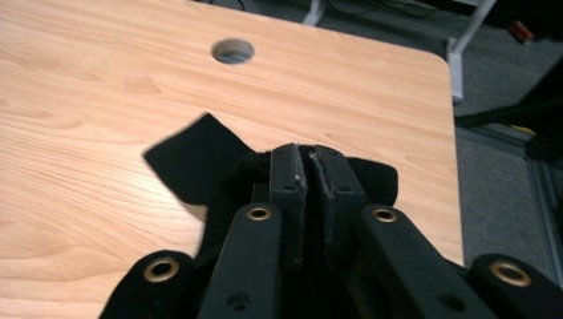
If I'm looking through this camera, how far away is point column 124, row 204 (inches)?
8.7
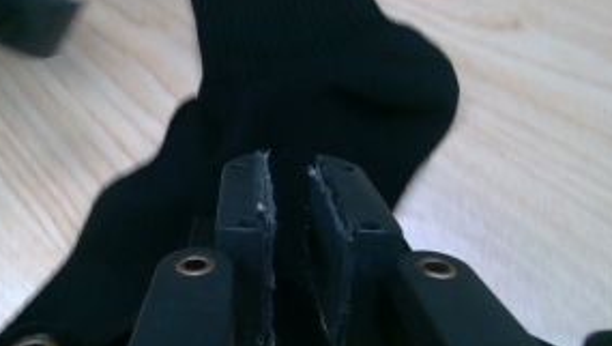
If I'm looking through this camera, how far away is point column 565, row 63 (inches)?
7.2
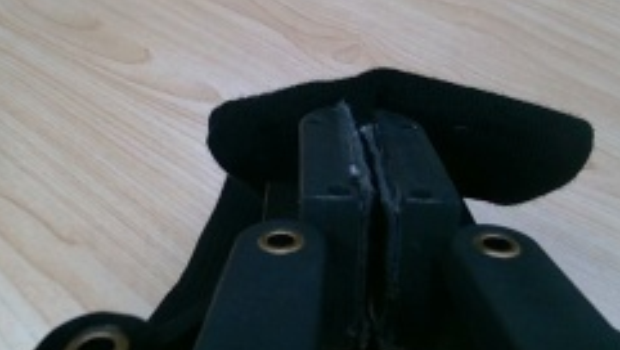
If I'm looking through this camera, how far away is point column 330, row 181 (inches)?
3.2
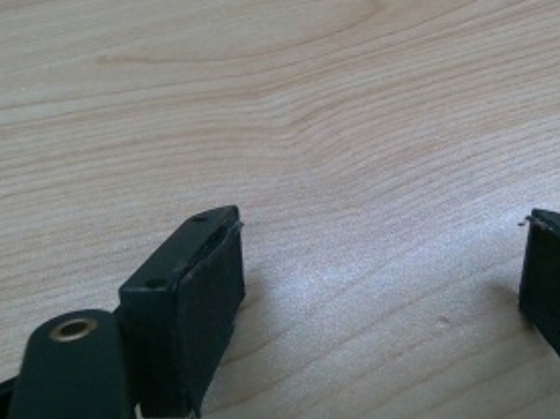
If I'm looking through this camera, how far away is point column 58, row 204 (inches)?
5.0
